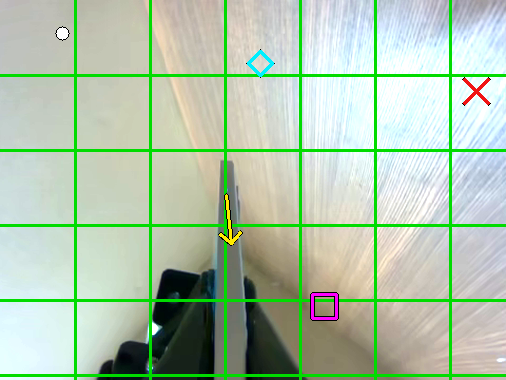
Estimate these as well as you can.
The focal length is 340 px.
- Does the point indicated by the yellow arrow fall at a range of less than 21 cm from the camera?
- yes
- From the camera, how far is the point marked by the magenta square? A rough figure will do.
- 75 cm
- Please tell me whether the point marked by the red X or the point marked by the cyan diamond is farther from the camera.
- the point marked by the cyan diamond
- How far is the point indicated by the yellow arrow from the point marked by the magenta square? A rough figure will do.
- 72 cm
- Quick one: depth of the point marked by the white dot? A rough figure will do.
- 35 cm
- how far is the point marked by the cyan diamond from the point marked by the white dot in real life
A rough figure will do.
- 22 cm
